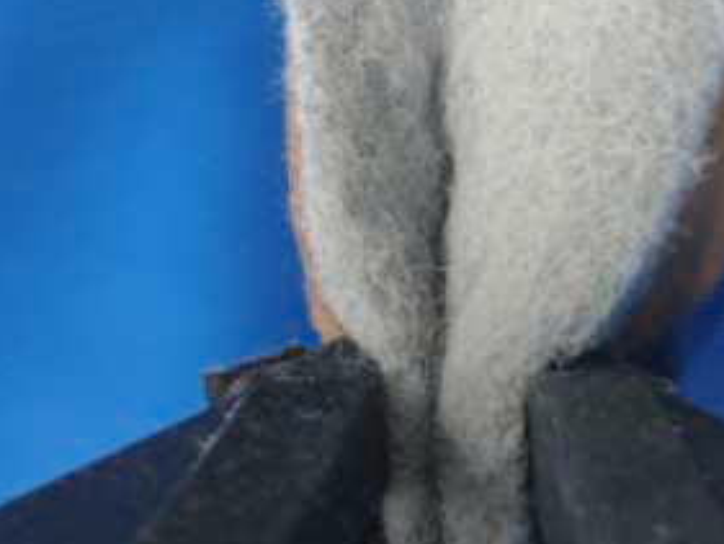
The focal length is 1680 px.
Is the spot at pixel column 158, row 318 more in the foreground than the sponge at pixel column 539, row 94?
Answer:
no
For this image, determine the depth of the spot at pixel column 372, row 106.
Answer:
roughly 6.0 inches
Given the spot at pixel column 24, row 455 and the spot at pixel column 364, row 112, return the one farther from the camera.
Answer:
the spot at pixel column 24, row 455
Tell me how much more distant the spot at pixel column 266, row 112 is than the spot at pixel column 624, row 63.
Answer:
roughly 1.5 inches
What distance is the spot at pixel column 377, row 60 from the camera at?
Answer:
roughly 6.0 inches
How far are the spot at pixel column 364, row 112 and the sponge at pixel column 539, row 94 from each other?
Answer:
roughly 0.6 inches
